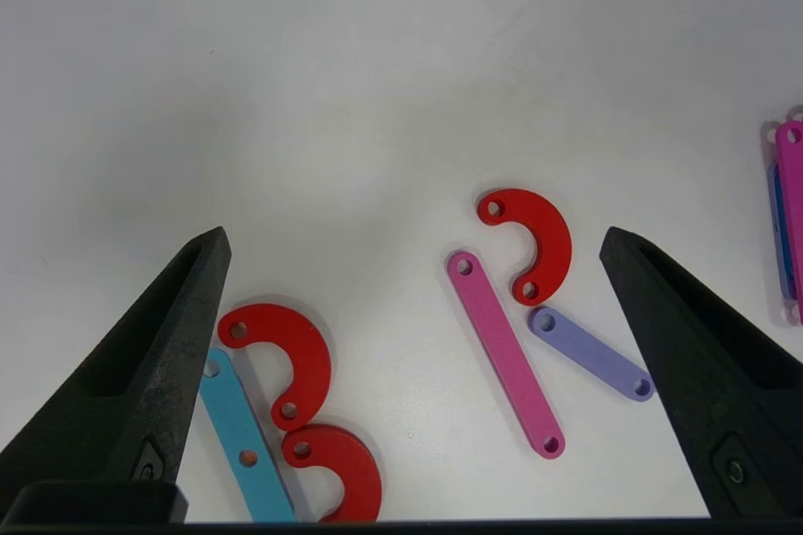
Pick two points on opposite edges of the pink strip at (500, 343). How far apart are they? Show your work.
Actual span ≈ 13.2 cm
Endpoints: (456, 252), (555, 457)
Span in pixels = √((555 − 456)² + (457 − 252)²) = 228 px
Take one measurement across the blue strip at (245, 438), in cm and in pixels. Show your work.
Actual span ≈ 2.1 cm
Endpoints: (222, 448), (260, 432)
Span in pixels = √((260 − 222)² + (448 − 432)²) = 41 px
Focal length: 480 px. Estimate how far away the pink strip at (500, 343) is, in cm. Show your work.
Distance = focal length × actual span ÷ span in pixels = 480 × 13.2 ÷ 228 = 27.8 cm
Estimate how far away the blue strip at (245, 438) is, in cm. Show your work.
Distance = focal length × actual span ÷ span in pixels = 480 × 2.1 ÷ 41 = 24.6 cm
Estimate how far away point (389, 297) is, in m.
0.269
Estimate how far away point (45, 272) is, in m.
0.248
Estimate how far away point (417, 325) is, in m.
0.271
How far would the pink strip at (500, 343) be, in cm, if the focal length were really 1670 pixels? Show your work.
Distance = focal length × actual span ÷ span in pixels = 1670 × 13.2 ÷ 228 = 96.7 cm
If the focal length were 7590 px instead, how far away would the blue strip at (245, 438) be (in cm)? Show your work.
Distance = focal length × actual span ÷ span in pixels = 7590 × 2.1 ÷ 41 = 388.8 cm
